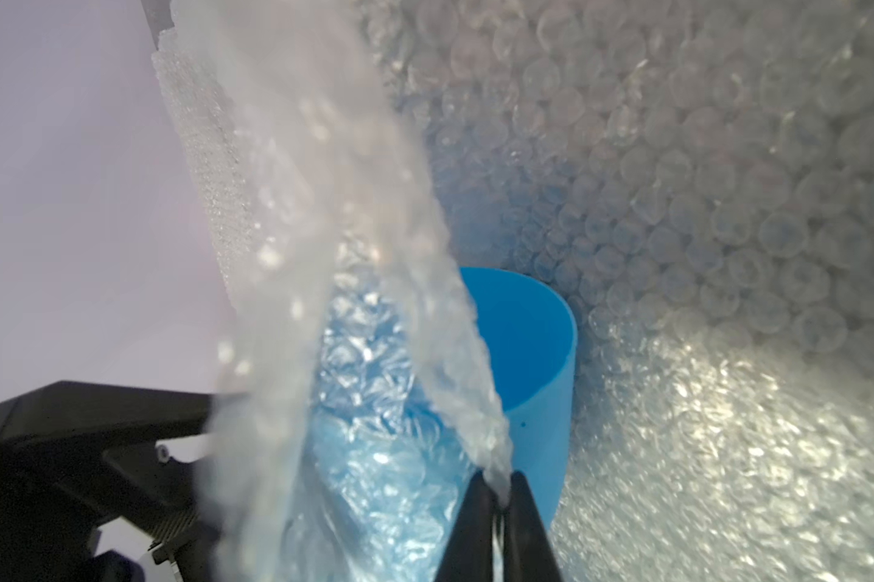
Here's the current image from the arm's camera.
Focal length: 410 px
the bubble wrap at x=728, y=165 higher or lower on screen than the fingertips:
higher
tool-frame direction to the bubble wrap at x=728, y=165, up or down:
up
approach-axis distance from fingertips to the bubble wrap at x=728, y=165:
0.035 meters
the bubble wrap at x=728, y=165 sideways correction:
right: 0.055 meters
